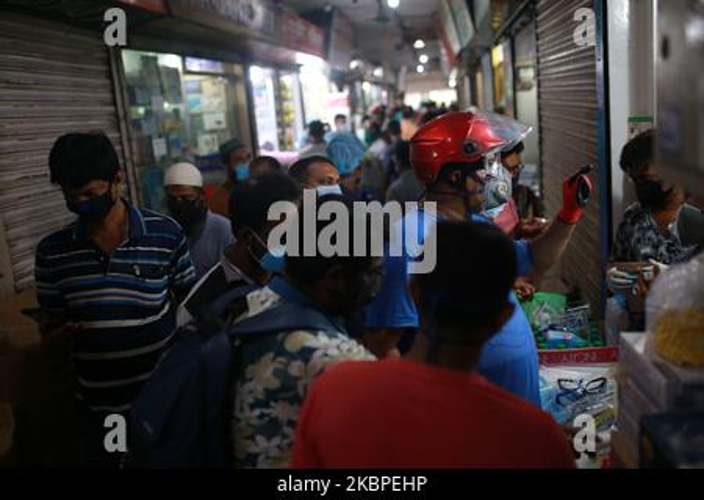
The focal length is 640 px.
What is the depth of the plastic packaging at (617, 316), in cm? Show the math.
Edges: (617, 294), (615, 345)
Real size ≈ 25.5 cm
Size in pixels = √((617 - 615)² + (345 - 294)²) = 51 px
Depth = focal length · real size / size in pixels = 640 · 25.5 / 51 = 320.0 cm
